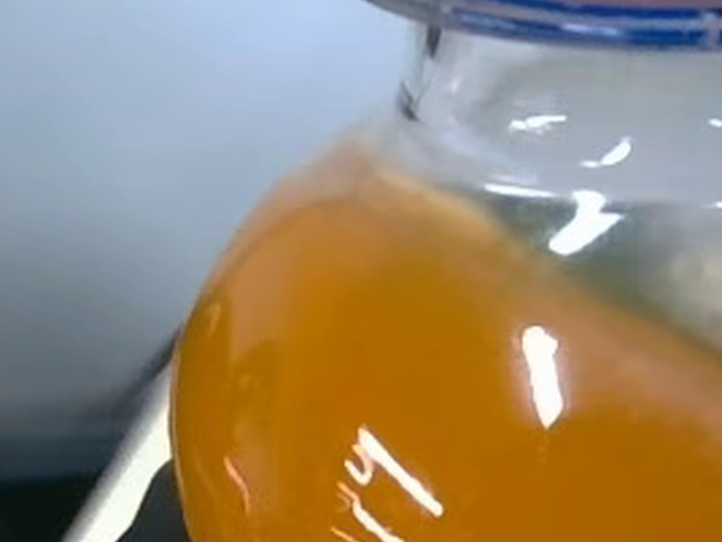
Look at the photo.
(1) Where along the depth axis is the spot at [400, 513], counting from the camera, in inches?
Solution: 2.3
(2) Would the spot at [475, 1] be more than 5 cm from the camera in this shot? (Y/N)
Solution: Y.
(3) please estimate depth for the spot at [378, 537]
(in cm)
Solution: 5.9
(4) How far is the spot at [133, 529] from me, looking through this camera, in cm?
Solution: 7.8
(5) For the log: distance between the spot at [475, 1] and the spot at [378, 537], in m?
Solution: 0.031
